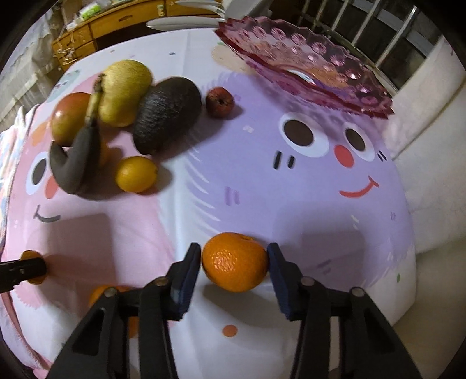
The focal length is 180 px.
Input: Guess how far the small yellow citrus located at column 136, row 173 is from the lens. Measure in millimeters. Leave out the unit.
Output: 124
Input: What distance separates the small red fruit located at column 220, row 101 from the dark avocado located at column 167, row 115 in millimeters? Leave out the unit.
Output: 64
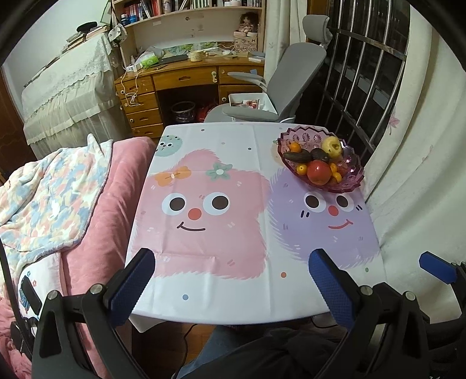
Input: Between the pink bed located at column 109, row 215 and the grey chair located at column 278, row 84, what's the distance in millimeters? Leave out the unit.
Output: 1042
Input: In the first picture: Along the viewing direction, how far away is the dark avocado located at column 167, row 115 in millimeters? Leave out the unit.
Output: 126
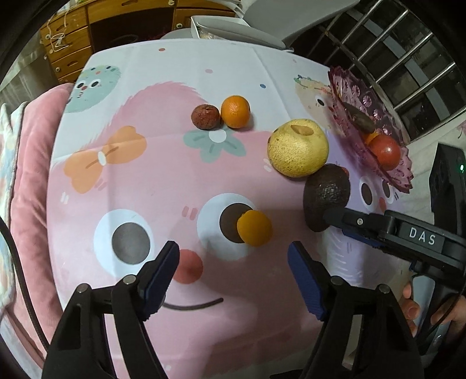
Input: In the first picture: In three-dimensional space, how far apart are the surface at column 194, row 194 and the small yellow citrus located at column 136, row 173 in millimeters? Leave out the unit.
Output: 53
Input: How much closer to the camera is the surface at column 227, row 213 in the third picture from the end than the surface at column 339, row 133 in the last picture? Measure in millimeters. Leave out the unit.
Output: 124
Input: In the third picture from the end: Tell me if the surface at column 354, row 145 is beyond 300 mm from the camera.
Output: No.
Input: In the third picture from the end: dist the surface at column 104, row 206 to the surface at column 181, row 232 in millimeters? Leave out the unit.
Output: 82
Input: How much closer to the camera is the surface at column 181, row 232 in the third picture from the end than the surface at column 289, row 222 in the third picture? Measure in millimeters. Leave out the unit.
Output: 59
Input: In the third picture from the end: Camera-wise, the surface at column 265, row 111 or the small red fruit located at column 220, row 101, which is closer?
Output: small red fruit located at column 220, row 101
